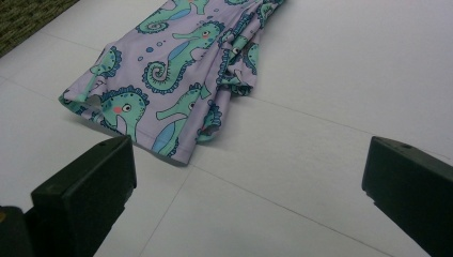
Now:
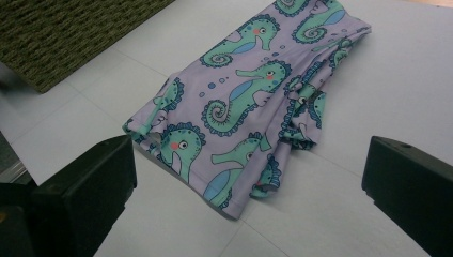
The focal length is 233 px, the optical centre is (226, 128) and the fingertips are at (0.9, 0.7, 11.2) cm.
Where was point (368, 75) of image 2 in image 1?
[294, 27]
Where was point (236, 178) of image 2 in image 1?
[182, 127]
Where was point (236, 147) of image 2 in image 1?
[179, 100]
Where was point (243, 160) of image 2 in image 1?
[186, 110]
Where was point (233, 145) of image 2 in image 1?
[176, 99]
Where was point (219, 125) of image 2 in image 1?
[160, 84]
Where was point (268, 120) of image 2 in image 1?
[206, 71]
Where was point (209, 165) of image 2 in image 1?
[155, 121]
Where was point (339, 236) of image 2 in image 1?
[280, 160]
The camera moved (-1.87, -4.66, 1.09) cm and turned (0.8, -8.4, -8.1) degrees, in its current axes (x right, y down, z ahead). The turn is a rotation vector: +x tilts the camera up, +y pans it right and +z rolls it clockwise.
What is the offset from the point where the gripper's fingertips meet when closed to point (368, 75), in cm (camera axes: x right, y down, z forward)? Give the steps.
Same point in image 1: (294, 27)
Lens distortion: small
With the camera's turn undone = (294, 27) rotated by (-0.8, 8.4, 8.1) degrees = (347, 38)
Disparity in y = 38 − 75 = -37 px
Pixels from centre = 38 − 128 = -90 px
Depth = (focal length × move down − pixels from centre × move ahead) ÷ disparity = (233 × (-4.66) − (-90) × 1.09) ÷ (-37) = (-1085.78 − (-98.1)) ÷ (-37) = -987.68 ÷ (-37) = 26.7 cm
Right of the camera ≈ 16.4 cm
Down from the camera ≈ -6.1 cm
From the fingertips = (right, down, depth) − fingertips = (16.4, -6.1, 26.7) − (0.9, 0.7, 11.2) = (15.5, -6.8, 15.5) cm
Between the fingers? no
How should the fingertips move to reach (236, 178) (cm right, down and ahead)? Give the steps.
Same point in image 1: (182, 127)
Lens distortion: small
With the camera's turn undone = (182, 127) rotated by (-0.8, 8.4, 8.1) degrees = (217, 127)
Disparity in y = 127 − 178 = -51 px
Pixels from centre = 127 − 128 = -1 px
Depth = (focal length × move down − pixels from centre × move ahead) ÷ disparity = (233 × (-4.66) − (-1) × 1.09) ÷ (-51) = (-1085.78 − (-1.09)) ÷ (-51) = -1084.69 ÷ (-51) = 21.3 cm
Right of the camera = (x − centre x) × depth ÷ focal length = (236 − 226) × 21.3 ÷ 233 = 0.9 cm
Down from the camera = (y − centre y) × depth ÷ focal length = (178 − 128) × 21.3 ÷ 233 = 4.6 cm
From the fingertips = (right, down, depth) − fingertips = (0.9, 4.6, 21.3) − (0.9, 0.7, 11.2) = (0.0, 3.9, 10.1) cm
Between the fingers? no
